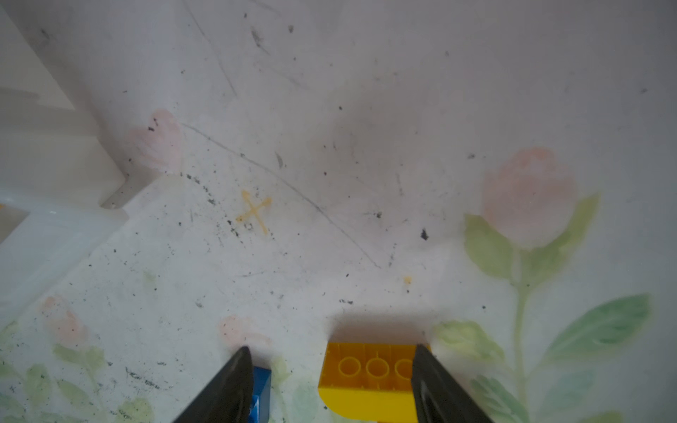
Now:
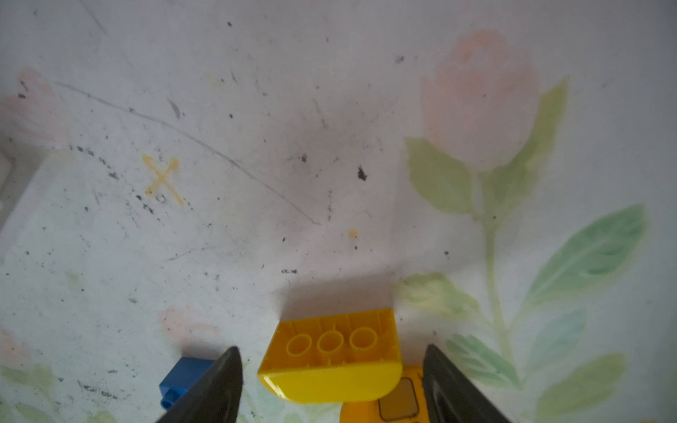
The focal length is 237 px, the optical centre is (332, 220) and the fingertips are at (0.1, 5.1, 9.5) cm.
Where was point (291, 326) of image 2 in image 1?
[339, 348]
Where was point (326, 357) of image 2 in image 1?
[375, 381]
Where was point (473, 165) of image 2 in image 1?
[516, 243]
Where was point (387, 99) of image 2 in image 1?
[456, 182]
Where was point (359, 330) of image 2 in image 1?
[402, 361]
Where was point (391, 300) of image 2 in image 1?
[430, 338]
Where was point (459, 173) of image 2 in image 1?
[504, 247]
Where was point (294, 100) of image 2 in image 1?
[380, 171]
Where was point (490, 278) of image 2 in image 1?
[517, 333]
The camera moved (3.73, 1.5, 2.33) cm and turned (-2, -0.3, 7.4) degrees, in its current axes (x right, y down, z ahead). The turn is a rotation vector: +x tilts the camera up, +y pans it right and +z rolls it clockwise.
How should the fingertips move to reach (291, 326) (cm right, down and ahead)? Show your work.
Match in image 1: (339, 348)
Lens distortion: small
Corrected for the turn = (339, 348) rotated by (2, 0.3, -7.4) degrees = (356, 336)
Shift in x = 356 - 291 = 65 px
Pixels from centre = 356 - 332 = 24 px
Depth = (focal length × move right - pixels from centre × move ahead) / shift = (237 × 3.73 - 24 × 2.33) / 65 = (884.01 - 55.92) / 65 = 828.09 / 65 = 12.7 cm
Right of the camera ≈ -2.2 cm
Down from the camera ≈ 5.3 cm
Offset = (right, down, depth) - fingertips = (-2.2, 5.3, 12.7) - (0.1, 5.1, 9.5) = (-2.3, 0.2, 3.2) cm
Between the fingers? no
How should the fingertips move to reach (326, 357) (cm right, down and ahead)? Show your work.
Match in image 1: (375, 381)
Lens distortion: small
Corrected for the turn = (375, 381) rotated by (2, 0.3, -7.4) degrees = (395, 363)
Shift in x = 395 - 326 = 69 px
Pixels from centre = 395 - 332 = 63 px
Depth = (focal length × move right - pixels from centre × move ahead) / shift = (237 × 3.73 - 63 × 2.33) / 69 = (884.01 - 146.79) / 69 = 737.22 / 69 = 10.7 cm
Right of the camera ≈ -0.3 cm
Down from the camera ≈ 5.8 cm
Offset = (right, down, depth) - fingertips = (-0.3, 5.8, 10.7) - (0.1, 5.1, 9.5) = (-0.4, 0.7, 1.2) cm
Between the fingers? maybe
